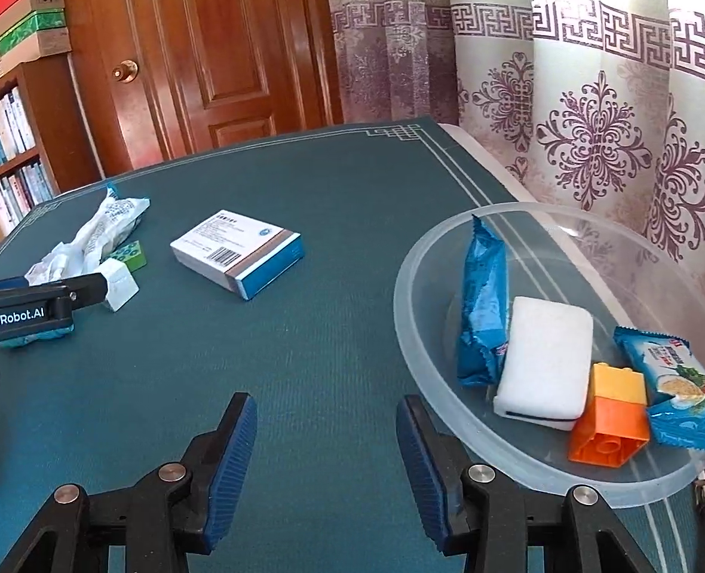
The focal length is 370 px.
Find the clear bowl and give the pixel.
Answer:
(413, 272)

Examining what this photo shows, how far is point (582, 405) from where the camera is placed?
0.445ft

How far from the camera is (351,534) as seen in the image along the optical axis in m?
0.13

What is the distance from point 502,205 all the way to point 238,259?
202 millimetres

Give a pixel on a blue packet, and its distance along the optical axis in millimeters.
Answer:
(485, 308), 162 millimeters

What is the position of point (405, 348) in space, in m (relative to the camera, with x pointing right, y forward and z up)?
(0.025, 0.168, -0.028)

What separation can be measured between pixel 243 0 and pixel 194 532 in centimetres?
110.8

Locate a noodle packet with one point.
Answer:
[682,391]

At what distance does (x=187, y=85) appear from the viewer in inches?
34.03

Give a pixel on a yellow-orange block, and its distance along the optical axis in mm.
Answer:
[610, 421], 124 mm

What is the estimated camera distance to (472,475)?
7.4cm

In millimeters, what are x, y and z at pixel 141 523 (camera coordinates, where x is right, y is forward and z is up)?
(-41, 53, -47)

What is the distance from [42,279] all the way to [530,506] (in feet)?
1.31

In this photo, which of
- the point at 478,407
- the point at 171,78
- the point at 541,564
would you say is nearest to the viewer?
the point at 541,564

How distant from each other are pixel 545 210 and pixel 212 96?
976 millimetres

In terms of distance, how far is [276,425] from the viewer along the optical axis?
0.18 metres

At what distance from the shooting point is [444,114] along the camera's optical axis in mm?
585

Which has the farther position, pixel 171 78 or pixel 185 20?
pixel 171 78

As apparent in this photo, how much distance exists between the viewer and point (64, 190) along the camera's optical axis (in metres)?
0.79

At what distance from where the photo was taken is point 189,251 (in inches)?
10.82

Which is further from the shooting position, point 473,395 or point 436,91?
point 436,91
